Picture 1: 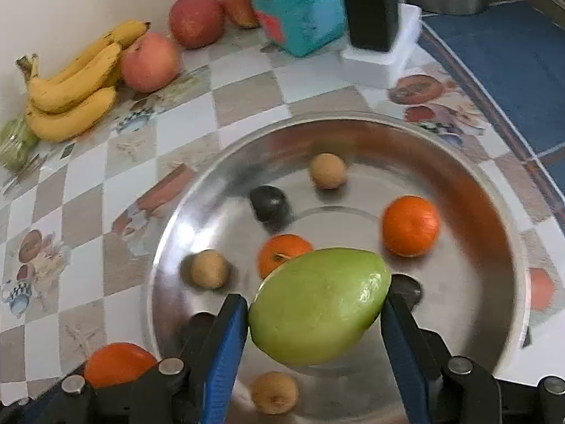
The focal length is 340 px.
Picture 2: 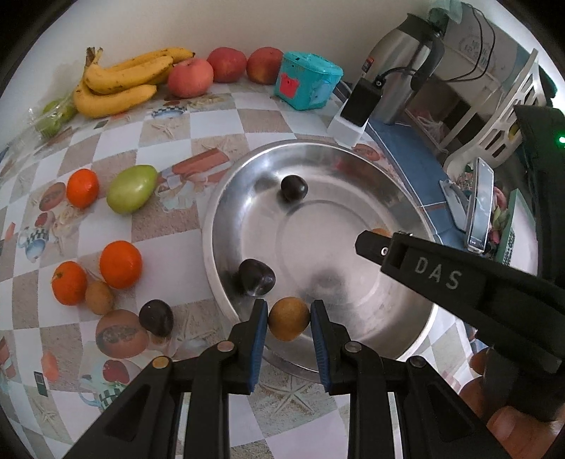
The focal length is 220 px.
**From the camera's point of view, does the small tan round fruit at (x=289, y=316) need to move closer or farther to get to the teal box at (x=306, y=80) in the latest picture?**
farther

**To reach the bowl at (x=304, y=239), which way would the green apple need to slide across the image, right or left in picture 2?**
right

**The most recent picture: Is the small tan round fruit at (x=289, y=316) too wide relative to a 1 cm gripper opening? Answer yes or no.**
yes

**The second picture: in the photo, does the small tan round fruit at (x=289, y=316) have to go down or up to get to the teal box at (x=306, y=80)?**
up

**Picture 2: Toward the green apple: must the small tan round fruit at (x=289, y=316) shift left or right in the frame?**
left

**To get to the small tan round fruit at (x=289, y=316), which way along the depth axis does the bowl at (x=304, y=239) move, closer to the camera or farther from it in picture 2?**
closer

